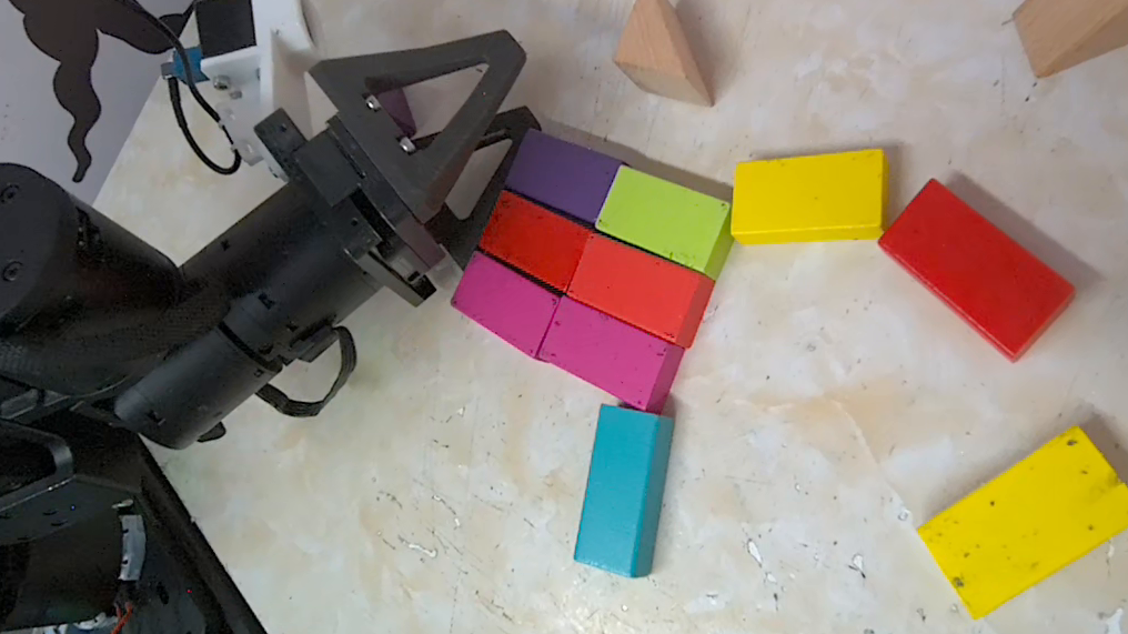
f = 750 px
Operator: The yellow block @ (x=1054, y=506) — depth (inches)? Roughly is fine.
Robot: Estimated at 9in.
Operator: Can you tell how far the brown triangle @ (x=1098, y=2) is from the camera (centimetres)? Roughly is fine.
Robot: Approximately 25cm.
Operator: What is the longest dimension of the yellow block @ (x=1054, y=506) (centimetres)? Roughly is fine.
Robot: It's about 6cm long.
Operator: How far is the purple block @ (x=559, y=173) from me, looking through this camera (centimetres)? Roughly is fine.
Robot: The purple block @ (x=559, y=173) sits about 36cm away.
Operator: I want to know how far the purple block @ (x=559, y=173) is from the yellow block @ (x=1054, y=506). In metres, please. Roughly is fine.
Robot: approx 0.24m
